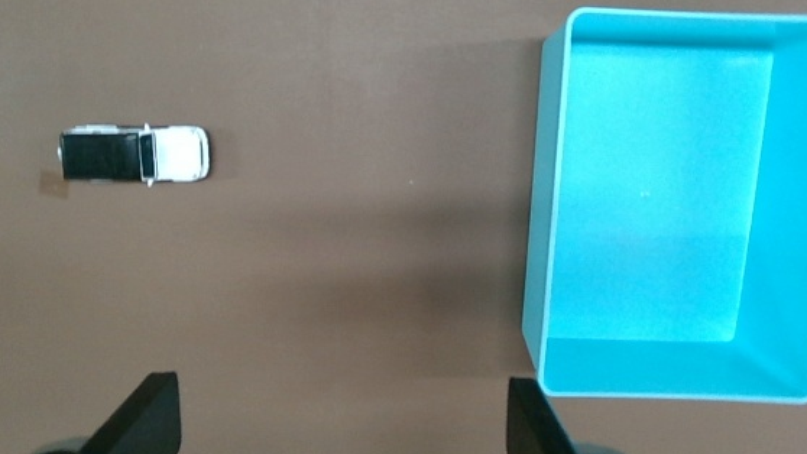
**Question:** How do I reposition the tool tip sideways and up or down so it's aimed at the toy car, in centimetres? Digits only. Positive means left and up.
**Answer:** +20.3, +4.8

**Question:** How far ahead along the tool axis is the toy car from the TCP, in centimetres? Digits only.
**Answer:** 35.7

